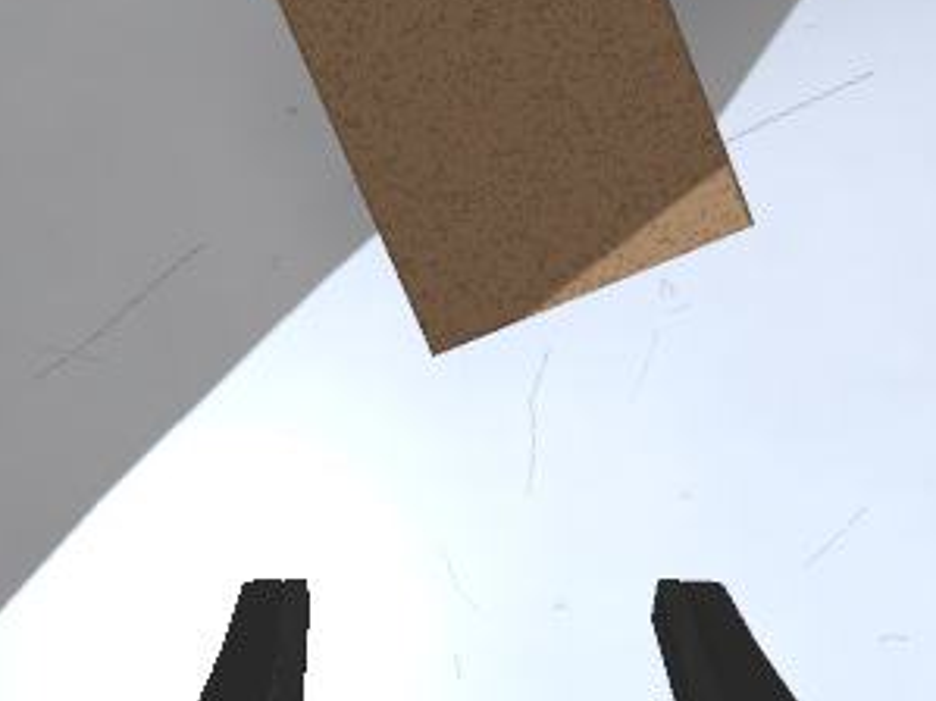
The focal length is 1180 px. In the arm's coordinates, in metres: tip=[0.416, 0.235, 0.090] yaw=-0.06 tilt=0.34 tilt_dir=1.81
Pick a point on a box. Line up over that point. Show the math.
Box: at (496, 48)
Spot straight below the gripper: (495, 324)
Gap right in the picture ≈ 0.000 m
Gap up in the picture ≈ 0.054 m
Picture right, in the arm's axes = (cos(yaw), sin(yaw)) = (cos(-0.06), sin(-0.06)) = (0.998, -0.060)
Picture up, in the arm's axes = (-sin(yaw), cos(yaw)) = (0.060, 0.998)
Move = gap right · picture right + gap up · picture up = 0.000 · (0.998, -0.060) + 0.054 · (0.060, 0.998) = (0.003, 0.054) m
Goal = tip + move = (0.416, 0.235) + (0.003, 0.054) = (0.419, 0.289) m
Distance to move = √(0.003² + 0.054²) = 0.054 m
Already lined up (within 0.02 m)? 0.054 ≥ 0.02, so no
